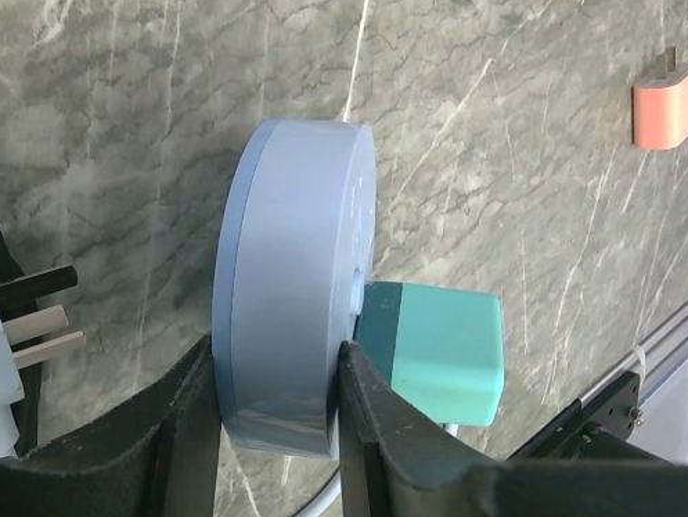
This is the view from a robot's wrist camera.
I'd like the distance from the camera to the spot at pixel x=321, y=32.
Somewhere near 20.6 centimetres.
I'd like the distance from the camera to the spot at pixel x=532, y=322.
Somewhere near 35.9 centimetres.
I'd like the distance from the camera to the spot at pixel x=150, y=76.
Somewhere near 16.8 centimetres.
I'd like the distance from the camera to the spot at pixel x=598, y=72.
Somewhere near 34.0 centimetres.
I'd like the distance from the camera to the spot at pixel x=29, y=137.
Somewhere near 15.0 centimetres.
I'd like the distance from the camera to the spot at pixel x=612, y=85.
Somewhere near 35.4 centimetres.
